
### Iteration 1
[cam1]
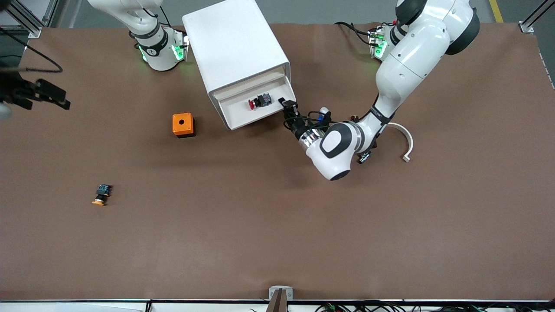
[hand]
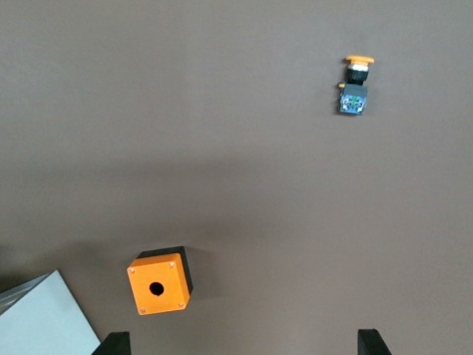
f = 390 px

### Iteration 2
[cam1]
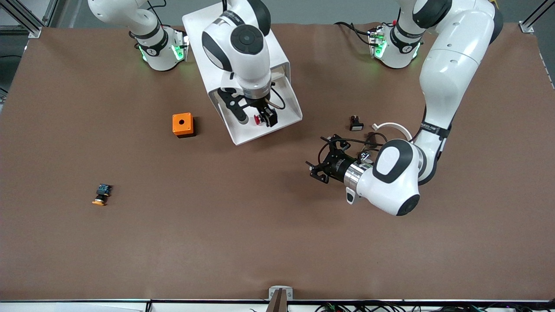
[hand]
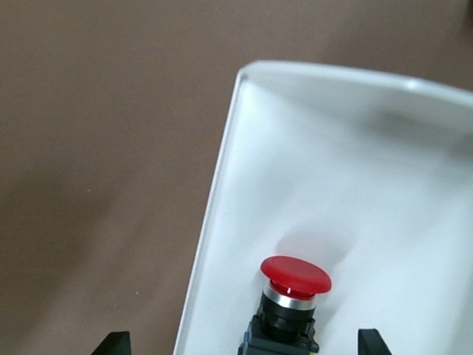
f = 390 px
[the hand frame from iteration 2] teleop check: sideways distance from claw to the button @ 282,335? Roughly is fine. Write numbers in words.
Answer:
two centimetres right
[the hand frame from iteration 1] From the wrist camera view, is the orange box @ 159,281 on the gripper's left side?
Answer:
yes
